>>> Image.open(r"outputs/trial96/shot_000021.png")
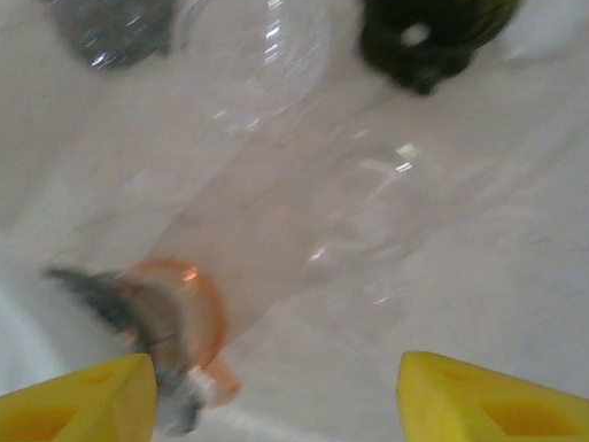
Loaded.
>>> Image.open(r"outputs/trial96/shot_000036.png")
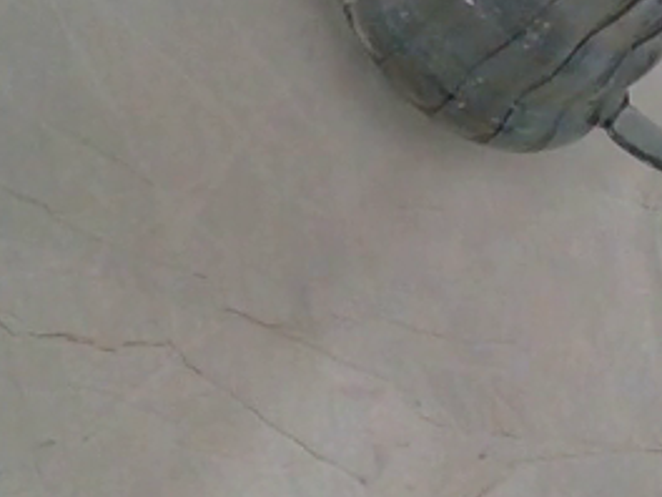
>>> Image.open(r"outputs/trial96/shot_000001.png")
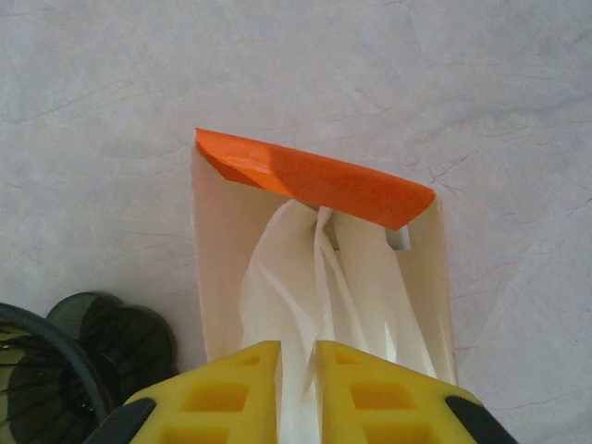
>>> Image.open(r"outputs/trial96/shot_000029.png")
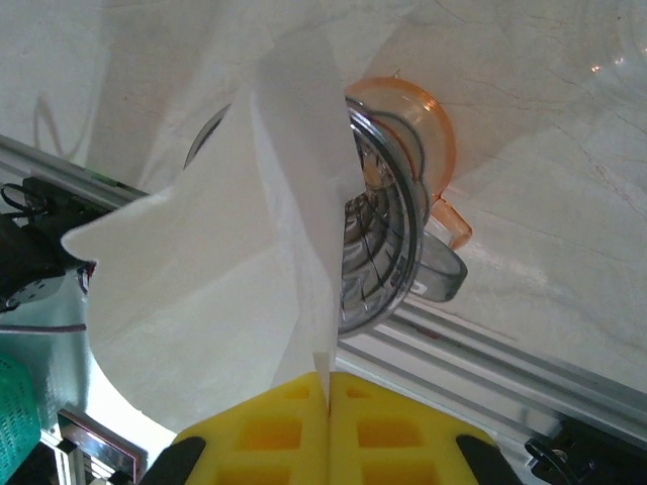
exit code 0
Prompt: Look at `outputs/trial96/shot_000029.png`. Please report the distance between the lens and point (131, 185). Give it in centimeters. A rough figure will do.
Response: Approximately 41 centimetres.

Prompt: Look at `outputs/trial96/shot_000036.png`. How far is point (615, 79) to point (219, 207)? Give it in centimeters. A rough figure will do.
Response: Approximately 11 centimetres.

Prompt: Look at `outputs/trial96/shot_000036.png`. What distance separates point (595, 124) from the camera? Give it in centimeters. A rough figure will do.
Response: Approximately 28 centimetres.

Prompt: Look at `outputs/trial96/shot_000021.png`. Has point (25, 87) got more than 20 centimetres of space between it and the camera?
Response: Yep.

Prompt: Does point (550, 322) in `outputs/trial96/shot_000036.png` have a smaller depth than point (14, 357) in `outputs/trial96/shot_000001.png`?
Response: Nope.

